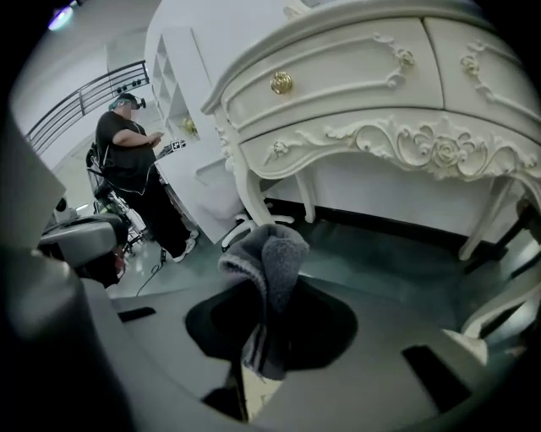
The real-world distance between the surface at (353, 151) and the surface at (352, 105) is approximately 6.3 centimetres.
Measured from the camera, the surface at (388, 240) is 54.4 centimetres away.
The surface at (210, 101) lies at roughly 24.1 centimetres from the camera.
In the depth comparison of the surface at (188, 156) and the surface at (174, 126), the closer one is the surface at (188, 156).
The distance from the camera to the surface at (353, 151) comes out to 15.6 centimetres.
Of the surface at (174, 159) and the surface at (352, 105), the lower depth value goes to the surface at (352, 105).
